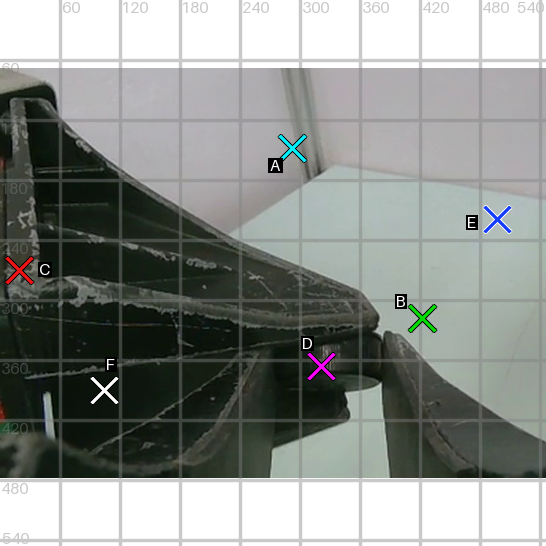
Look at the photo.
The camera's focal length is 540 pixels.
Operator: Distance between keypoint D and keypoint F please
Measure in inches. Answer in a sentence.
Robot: Between keypoint D and keypoint F, the distance is 2.1 in.
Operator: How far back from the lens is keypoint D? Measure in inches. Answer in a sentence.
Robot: Seen from the camera, keypoint D lies at a depth of 5.4 in.
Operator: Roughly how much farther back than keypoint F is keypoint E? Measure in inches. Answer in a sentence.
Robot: With keypoint F set to zero depth, keypoint E sits at 20.6 in.
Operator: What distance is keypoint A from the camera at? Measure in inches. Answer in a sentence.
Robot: The range from the camera to keypoint A is 36.0 in.
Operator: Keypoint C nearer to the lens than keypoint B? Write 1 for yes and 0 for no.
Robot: 1
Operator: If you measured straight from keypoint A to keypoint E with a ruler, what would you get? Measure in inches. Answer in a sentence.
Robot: The distance of keypoint A from keypoint E is about 15.1 in.
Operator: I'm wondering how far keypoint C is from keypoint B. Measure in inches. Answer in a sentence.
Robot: Between keypoint B and keypoint C, the distance is 18.8 in.
